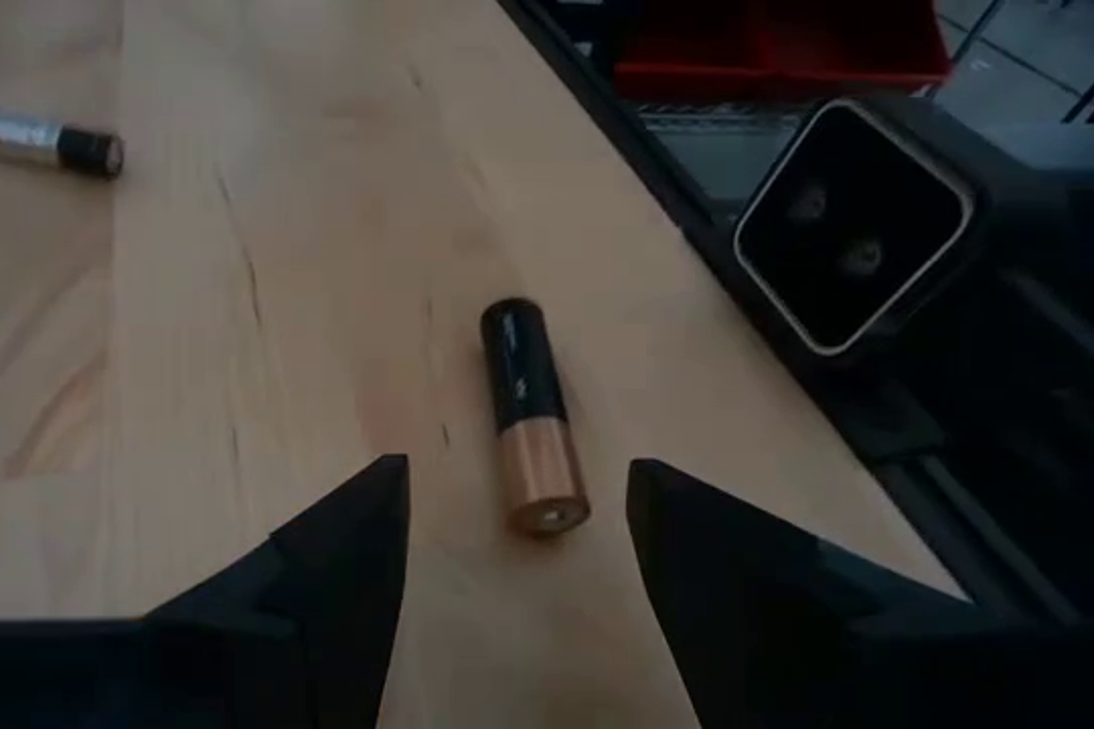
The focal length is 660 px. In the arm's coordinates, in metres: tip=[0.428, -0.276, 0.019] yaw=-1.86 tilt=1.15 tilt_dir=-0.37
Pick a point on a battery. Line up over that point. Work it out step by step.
Battery: pixel (71, 148)
Where the gripper would land: (512, 494)
Error right in the picture: about -0.106 m
Error up in the picture: about 0.086 m
Picture right, in the arm's axes = (cos(yaw), sin(yaw)) = (cos(-1.86), sin(-1.86)) = (-0.285, -0.958)
Picture up, in the arm's axes = (-sin(yaw), cos(yaw)) = (0.958, -0.285)
Move = error right * picture right + error up * picture up = -0.106 * (-0.285, -0.958) + 0.086 * (0.958, -0.285) = (0.113, 0.077) m
Target = tip + move = (0.428, -0.276) + (0.113, 0.077) = (0.541, -0.199) m
Length of the move = sqrt(0.113^2 + 0.077^2) = 0.137 m
Already lined up (within 0.02 m)? 0.137 >= 0.02, so no
